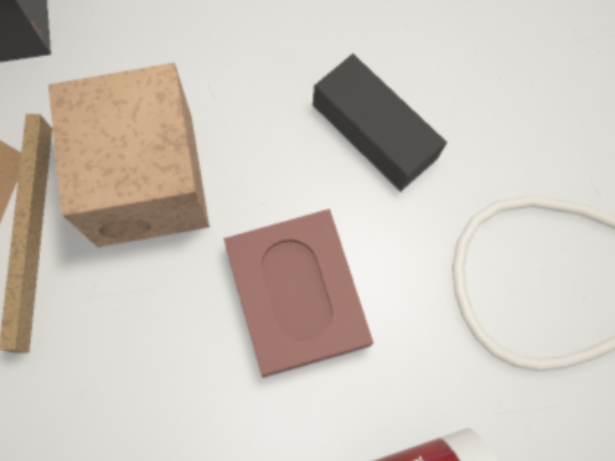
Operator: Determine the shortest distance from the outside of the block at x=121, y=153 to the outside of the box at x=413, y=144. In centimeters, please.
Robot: 7.6 centimeters.
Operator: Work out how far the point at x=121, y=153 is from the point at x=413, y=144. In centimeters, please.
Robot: 16.3 centimeters.
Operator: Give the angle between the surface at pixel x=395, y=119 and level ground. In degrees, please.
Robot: 0°.
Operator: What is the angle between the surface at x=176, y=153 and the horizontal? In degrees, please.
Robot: 0°.
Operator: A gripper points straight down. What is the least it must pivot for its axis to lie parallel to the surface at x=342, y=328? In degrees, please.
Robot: 90°.
